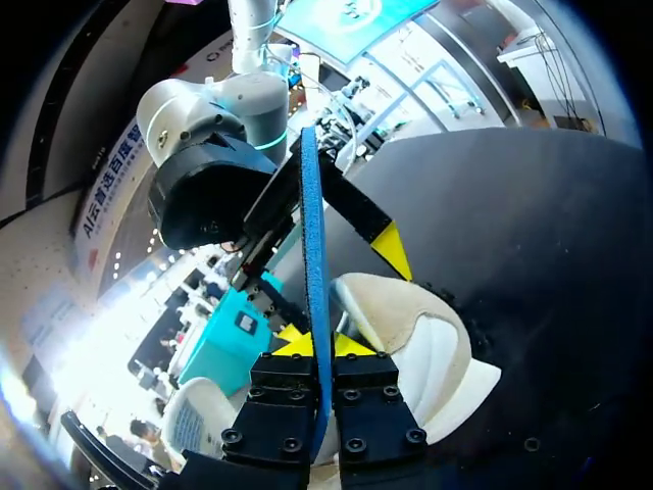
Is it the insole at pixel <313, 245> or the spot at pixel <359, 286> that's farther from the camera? The spot at pixel <359, 286>
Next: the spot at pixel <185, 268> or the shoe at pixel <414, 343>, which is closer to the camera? The shoe at pixel <414, 343>
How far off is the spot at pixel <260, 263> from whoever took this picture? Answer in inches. 6.9 in
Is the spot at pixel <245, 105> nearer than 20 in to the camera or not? Yes
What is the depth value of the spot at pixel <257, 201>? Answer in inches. 5.6 in
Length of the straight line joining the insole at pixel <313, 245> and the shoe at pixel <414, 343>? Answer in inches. 2.8 in
